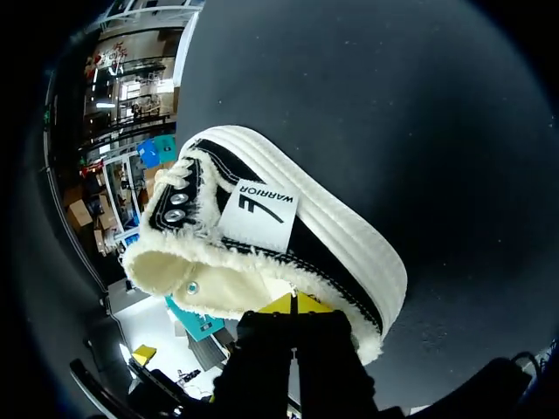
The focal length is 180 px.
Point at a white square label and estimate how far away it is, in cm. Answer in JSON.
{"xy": [258, 213], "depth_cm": 8.8}
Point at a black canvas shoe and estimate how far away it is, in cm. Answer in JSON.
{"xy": [322, 249], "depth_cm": 8.4}
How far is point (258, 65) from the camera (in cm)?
11.8
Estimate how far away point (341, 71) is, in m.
0.079
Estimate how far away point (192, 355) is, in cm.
210.7
